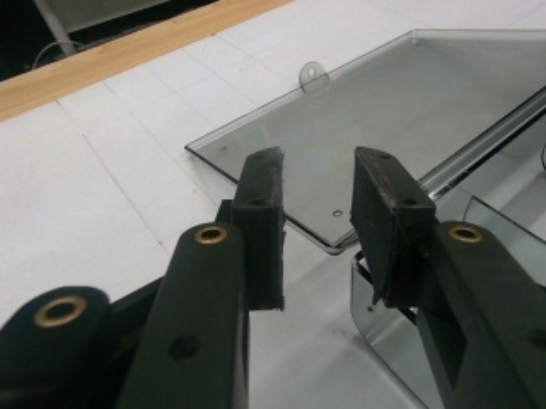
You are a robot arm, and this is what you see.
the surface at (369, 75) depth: 23.3 cm.
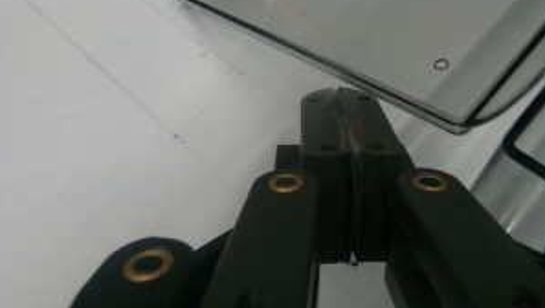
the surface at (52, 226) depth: 12.9 cm.
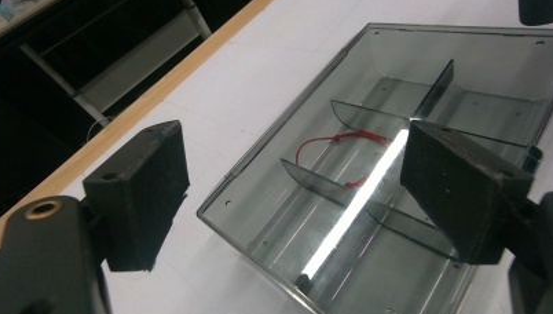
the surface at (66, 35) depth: 129.8 cm.
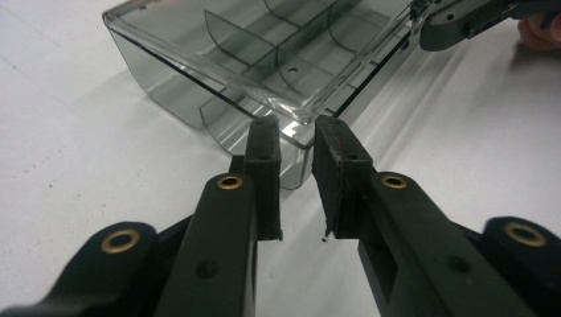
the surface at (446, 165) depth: 15.9 cm.
